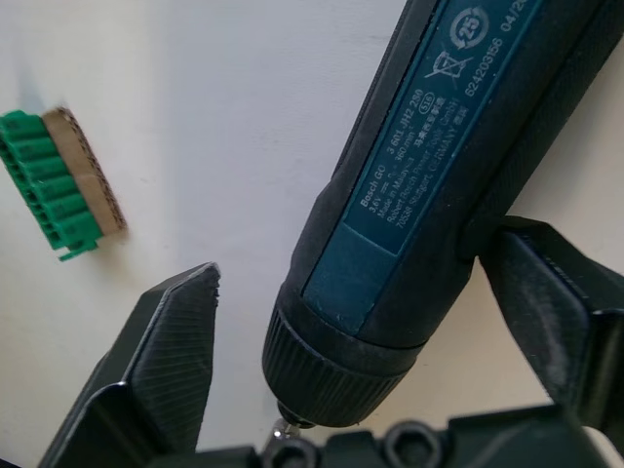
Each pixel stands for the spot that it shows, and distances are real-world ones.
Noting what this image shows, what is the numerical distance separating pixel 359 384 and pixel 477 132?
2.48 inches

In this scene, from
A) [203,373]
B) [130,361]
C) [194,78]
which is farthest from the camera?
[194,78]

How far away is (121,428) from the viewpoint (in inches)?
2.40

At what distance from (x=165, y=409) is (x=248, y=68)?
86 mm

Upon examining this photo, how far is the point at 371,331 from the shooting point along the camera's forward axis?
3.45 inches

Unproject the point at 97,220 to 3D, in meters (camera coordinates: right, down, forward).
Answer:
(-0.080, -0.004, 0.140)

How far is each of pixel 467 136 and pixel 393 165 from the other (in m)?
0.01

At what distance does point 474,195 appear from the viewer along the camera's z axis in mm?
72

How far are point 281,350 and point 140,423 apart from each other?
0.04 meters

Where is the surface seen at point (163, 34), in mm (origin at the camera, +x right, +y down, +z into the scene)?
(-43, -57, 108)

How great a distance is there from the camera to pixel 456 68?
0.07 metres

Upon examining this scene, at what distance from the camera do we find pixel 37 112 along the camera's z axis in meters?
0.13

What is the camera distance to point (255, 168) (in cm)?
11.5

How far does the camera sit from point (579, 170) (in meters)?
0.09

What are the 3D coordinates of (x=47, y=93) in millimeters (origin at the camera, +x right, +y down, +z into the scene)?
(-90, -47, 127)

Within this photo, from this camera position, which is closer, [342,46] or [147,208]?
[342,46]

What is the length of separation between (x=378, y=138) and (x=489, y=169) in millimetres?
21

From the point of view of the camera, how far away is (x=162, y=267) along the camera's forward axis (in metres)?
0.14

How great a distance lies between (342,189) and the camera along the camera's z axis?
0.08 meters

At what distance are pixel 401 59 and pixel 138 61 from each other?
83 millimetres

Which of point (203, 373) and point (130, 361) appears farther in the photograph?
point (203, 373)

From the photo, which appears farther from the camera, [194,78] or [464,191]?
[194,78]

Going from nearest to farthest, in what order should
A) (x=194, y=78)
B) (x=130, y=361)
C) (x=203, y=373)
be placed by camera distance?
(x=130, y=361), (x=203, y=373), (x=194, y=78)
